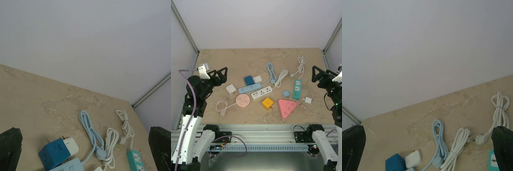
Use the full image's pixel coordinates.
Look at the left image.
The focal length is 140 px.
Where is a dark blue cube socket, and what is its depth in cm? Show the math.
Pixel: (51, 154)
Endpoints: (41, 160), (66, 148)
Apparent size = √((66 - 41)² + (160 - 148)²) = 28 px
Physical size ≈ 7.7 cm
Depth = focal length · physical size / apparent size = 140 · 7.7 / 28 = 38.5 cm
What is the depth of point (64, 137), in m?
0.497
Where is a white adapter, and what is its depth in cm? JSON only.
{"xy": [70, 146], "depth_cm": 46.3}
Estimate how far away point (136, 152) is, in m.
0.601
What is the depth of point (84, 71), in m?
0.708
